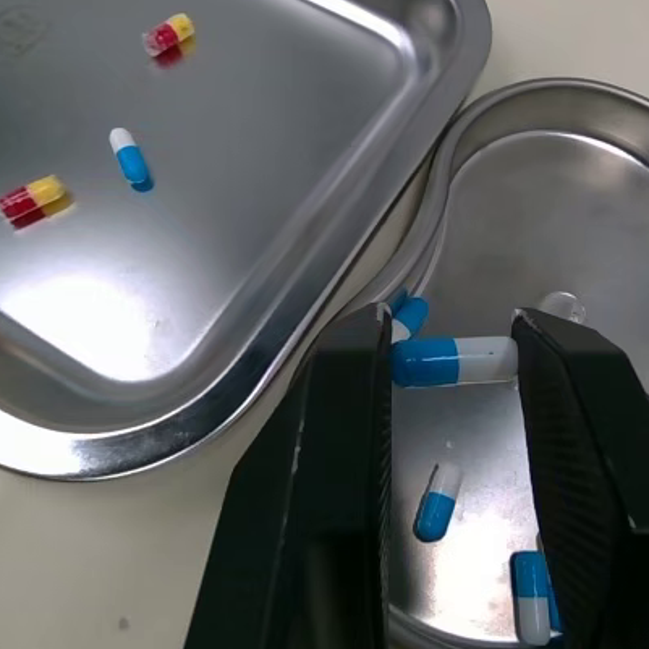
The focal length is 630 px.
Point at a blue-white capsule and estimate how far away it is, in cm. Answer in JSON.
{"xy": [444, 486], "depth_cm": 16.9}
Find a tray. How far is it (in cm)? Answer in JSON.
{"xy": [81, 345], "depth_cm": 17.9}
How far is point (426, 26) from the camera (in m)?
0.225
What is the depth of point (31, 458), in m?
0.143
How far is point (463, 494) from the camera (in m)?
0.171
